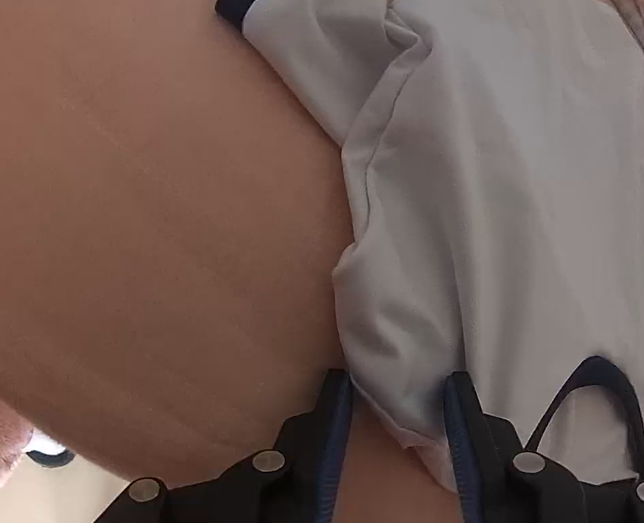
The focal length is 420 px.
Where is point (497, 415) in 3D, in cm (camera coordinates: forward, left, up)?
(11.9, -5.5, -5.0)

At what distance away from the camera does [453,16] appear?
147 millimetres

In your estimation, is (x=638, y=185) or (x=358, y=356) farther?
(x=638, y=185)

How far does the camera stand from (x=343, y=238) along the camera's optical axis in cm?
12.8

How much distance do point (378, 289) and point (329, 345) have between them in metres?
0.022

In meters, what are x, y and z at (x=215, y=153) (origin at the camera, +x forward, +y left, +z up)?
(0.114, 0.031, 0.030)

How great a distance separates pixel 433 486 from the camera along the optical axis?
0.124 m

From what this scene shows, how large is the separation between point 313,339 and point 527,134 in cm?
12.3

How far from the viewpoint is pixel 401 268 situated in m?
0.118

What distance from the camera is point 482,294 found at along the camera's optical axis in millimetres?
119

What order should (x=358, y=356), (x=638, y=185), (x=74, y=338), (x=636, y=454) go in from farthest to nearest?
(x=638, y=185) > (x=636, y=454) > (x=358, y=356) > (x=74, y=338)

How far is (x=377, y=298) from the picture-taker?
11.4 cm

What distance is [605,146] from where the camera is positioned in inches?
8.11

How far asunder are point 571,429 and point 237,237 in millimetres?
165

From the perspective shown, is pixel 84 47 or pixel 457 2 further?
pixel 457 2

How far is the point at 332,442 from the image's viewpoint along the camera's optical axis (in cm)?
8.7

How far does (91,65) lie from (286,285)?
89 millimetres

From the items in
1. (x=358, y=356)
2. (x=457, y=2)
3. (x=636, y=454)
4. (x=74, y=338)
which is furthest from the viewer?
(x=636, y=454)

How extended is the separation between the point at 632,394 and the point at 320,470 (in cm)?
19.7

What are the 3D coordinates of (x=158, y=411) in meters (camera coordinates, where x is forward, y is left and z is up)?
(0.093, 0.041, -0.036)

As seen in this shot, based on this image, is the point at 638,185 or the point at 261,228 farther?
the point at 638,185

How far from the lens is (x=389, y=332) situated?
11.3 cm

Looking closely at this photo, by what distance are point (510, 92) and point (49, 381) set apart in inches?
7.41
